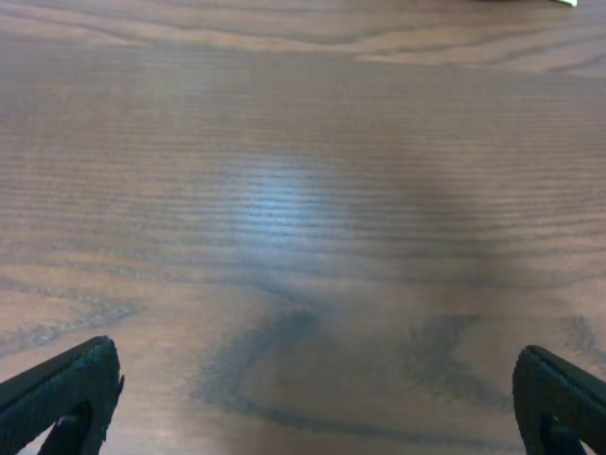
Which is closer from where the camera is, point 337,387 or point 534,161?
point 337,387

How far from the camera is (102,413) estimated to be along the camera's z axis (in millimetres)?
91

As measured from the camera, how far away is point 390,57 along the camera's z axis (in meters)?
0.281

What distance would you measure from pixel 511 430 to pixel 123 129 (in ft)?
0.814

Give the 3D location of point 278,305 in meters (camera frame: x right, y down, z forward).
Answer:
(-0.011, 0.036, 0.192)

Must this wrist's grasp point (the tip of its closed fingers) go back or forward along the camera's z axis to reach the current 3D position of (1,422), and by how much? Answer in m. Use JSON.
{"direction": "back", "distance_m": 0.032}

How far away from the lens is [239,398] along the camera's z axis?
17.2 centimetres

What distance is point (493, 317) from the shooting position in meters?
0.194

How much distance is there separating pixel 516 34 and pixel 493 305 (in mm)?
224

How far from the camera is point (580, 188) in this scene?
0.774 feet

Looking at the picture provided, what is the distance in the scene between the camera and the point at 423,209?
0.732 feet

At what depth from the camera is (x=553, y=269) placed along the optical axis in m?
0.209

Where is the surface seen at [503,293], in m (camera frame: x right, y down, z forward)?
(0.100, 0.033, 0.201)

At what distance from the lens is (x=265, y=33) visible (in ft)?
0.937

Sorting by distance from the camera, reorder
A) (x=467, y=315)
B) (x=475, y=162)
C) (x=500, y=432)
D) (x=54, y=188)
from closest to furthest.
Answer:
(x=500, y=432)
(x=467, y=315)
(x=54, y=188)
(x=475, y=162)

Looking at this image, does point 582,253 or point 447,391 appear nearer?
point 447,391

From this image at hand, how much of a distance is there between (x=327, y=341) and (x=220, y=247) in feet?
0.229

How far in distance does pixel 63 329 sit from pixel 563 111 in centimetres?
31.6

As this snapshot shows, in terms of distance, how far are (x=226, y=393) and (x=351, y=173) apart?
0.131 metres

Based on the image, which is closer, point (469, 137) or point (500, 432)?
point (500, 432)

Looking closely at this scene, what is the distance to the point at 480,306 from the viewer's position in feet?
0.645

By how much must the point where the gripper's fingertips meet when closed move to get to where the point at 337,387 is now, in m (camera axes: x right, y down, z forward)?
(0.013, 0.034, 0.081)

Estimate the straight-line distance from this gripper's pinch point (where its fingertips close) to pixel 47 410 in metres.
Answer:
0.052

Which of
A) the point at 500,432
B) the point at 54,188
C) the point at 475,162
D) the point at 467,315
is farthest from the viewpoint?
the point at 475,162

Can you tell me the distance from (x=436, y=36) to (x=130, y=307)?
0.272 m

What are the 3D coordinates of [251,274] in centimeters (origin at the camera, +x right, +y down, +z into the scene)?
(-2.5, 2.3, 19.9)

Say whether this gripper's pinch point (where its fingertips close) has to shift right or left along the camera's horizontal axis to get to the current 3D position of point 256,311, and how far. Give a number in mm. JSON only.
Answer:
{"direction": "left", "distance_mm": 23}
